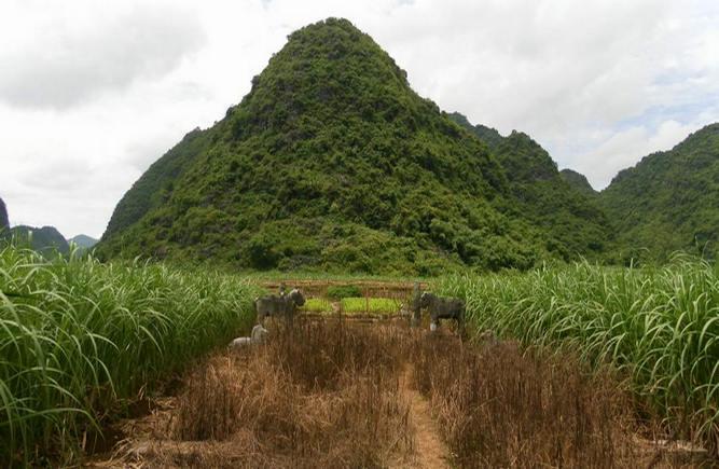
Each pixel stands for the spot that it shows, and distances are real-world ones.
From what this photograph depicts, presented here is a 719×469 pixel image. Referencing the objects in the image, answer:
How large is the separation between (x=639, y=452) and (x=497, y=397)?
98cm

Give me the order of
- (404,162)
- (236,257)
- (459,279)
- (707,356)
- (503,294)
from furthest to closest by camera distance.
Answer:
1. (404,162)
2. (236,257)
3. (459,279)
4. (503,294)
5. (707,356)

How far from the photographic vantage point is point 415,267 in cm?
2966

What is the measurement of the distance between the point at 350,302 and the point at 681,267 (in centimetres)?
998

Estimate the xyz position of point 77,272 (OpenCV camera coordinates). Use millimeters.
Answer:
(-1980, 265, 3904)

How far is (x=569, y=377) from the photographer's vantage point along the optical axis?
390cm

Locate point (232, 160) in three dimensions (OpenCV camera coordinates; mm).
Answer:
(-8994, -5259, 39375)

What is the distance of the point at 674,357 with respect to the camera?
11.4 ft

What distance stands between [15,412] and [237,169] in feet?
122

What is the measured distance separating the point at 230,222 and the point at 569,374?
106ft

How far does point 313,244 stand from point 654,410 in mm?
28192

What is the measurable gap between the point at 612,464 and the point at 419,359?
314cm

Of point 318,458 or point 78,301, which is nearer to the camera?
point 318,458

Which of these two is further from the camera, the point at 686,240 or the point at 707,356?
the point at 686,240

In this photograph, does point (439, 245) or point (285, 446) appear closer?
point (285, 446)

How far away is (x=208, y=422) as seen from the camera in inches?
135

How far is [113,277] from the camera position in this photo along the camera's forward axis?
4504mm

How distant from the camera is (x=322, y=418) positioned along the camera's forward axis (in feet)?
11.8

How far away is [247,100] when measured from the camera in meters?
46.7

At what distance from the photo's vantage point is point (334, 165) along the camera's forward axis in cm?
3828

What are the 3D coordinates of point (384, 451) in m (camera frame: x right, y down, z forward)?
(0.14, 1.25, 3.21)

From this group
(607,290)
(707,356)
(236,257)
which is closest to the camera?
(707,356)

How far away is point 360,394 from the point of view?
13.0 ft
